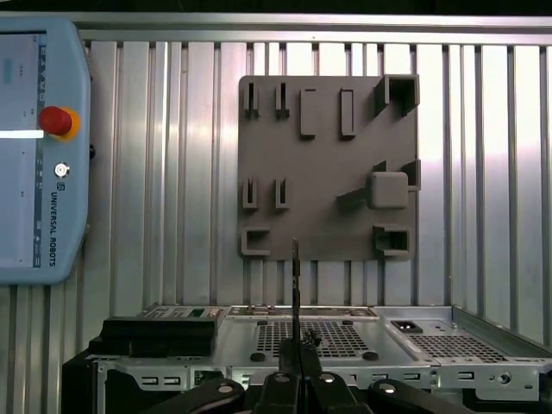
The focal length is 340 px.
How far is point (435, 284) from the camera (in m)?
0.397
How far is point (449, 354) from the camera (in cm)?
26.2
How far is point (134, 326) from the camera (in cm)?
26.3
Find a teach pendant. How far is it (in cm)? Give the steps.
Pixel: (39, 155)
Endpoints: (45, 18), (45, 284)
Size in the image = 284 - 18 = 266 px
Real size ≈ 28.8 cm
Distance = focal length × real size / size in the image = 340 × 28.8 / 266 = 36.8 cm
